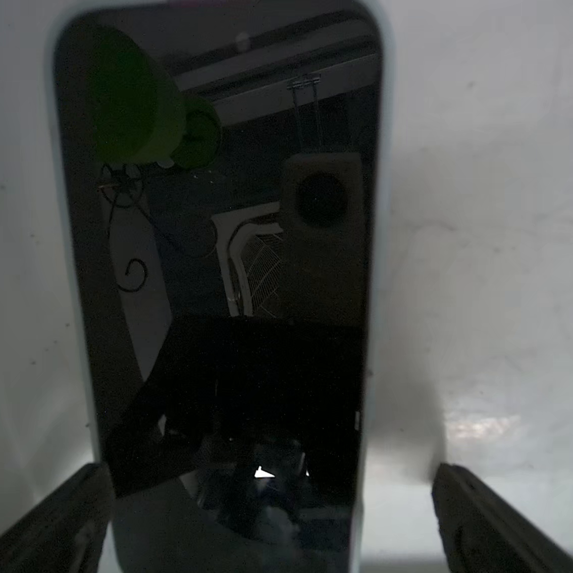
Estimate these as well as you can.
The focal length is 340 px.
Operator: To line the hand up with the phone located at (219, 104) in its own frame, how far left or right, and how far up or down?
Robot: left by 0.5 inches, up by 3.5 inches
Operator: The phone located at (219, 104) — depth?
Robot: around 3.0 inches
